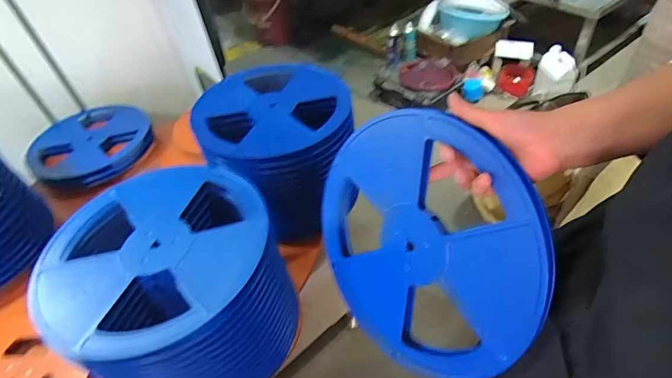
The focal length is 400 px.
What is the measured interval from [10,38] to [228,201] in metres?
0.975

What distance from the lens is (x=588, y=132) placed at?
0.355 meters

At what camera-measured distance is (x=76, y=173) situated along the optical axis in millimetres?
1142

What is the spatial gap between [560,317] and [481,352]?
9.5 centimetres

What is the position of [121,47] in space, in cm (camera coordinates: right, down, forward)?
(-66.7, -44.7, 132.2)

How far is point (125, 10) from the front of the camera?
121.8 centimetres

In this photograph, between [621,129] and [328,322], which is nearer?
[621,129]

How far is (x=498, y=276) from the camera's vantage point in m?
0.398

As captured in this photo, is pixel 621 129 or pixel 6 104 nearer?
pixel 621 129

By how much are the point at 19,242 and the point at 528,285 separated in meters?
1.086

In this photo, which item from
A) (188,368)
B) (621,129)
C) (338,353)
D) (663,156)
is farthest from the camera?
(338,353)

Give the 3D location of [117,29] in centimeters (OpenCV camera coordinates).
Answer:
(-65.1, -48.1, 126.6)

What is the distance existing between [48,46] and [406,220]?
127.6 centimetres

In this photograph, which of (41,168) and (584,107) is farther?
(41,168)

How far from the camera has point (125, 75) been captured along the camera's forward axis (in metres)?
1.404

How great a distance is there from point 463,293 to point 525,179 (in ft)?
0.480

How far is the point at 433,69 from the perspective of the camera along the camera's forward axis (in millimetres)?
2206

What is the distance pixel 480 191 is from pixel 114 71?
1372mm

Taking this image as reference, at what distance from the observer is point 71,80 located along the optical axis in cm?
134.6

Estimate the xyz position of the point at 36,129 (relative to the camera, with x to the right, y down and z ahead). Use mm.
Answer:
(-932, -185, 1339)

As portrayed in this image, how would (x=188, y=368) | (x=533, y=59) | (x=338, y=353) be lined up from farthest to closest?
(x=533, y=59) > (x=338, y=353) > (x=188, y=368)

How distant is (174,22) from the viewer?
4.252 feet

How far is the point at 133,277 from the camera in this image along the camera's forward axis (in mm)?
576
